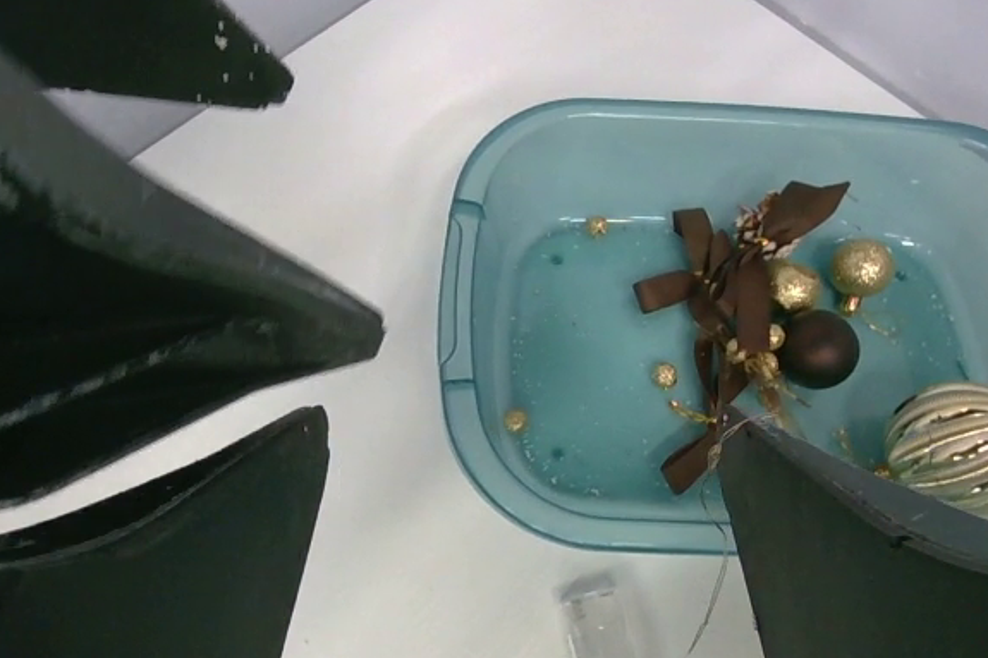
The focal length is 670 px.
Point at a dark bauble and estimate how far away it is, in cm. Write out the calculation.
Pixel: (820, 351)
Endpoints: (809, 386), (829, 312)
Apparent span = √((829 - 809)² + (386 - 312)²) = 77 px
True span ≈ 4.5 cm
Depth = focal length × true span / apparent span = 670 × 4.5 / 77 = 39.2 cm
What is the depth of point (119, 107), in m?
0.453
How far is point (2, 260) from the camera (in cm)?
8.8
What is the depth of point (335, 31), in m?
0.499
